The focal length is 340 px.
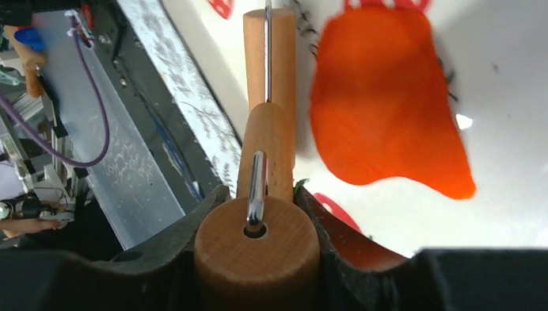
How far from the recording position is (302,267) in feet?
0.26

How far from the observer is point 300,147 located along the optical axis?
0.823ft

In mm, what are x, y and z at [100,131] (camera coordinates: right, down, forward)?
(-302, -42, 581)

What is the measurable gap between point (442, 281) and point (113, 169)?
25.24 inches

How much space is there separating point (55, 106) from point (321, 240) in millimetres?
832

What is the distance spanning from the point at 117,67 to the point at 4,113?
2.00 m

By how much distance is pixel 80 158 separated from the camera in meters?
0.75

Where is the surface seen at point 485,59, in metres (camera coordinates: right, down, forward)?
(0.092, -0.042, 0.151)

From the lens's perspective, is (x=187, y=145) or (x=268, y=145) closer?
(x=268, y=145)

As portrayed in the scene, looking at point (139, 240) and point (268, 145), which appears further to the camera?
point (139, 240)

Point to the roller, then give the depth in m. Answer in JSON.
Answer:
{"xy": [269, 51], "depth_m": 0.187}

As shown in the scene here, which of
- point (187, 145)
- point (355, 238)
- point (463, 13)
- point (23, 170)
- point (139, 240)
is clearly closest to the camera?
point (355, 238)

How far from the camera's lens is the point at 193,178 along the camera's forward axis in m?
0.40

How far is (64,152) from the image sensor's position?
81.8 cm

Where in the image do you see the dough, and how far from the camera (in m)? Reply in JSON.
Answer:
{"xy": [383, 106], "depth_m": 0.192}

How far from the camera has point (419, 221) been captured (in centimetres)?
20.5

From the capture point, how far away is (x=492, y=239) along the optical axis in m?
0.18

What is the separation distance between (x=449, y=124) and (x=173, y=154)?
1.032 feet

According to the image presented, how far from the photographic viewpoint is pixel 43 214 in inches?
31.28
